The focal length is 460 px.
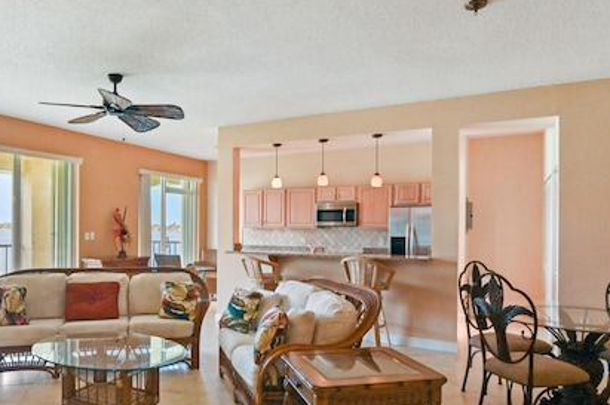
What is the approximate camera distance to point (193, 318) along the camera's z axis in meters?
4.06

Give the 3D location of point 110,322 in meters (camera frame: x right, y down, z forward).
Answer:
(-1.76, 1.09, 3.87)

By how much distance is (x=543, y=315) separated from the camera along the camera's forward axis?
3.49 metres

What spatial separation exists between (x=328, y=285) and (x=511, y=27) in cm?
224

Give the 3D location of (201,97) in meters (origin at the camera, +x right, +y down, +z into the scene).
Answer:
(-1.14, -1.13, 4.95)

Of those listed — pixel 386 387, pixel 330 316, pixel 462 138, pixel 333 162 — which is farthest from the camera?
pixel 333 162

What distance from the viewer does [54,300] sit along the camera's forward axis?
158 inches

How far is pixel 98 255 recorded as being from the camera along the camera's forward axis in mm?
6813

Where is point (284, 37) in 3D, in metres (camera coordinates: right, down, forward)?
(-0.18, -1.22, 3.53)

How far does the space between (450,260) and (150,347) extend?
3.38 m

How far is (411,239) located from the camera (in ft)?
20.1

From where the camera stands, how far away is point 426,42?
3721mm

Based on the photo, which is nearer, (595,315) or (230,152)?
(595,315)

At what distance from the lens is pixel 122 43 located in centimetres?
349

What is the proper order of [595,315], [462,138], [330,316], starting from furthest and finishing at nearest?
1. [462,138]
2. [595,315]
3. [330,316]

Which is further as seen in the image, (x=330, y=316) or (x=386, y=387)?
(x=330, y=316)

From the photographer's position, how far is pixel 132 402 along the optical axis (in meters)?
2.78

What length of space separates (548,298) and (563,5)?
3.80 m

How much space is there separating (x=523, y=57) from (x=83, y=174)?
5725mm

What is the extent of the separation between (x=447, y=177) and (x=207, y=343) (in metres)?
3.22

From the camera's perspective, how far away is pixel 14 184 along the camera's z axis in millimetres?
5708

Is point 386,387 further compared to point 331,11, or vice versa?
point 331,11

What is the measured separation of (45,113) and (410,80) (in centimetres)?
432
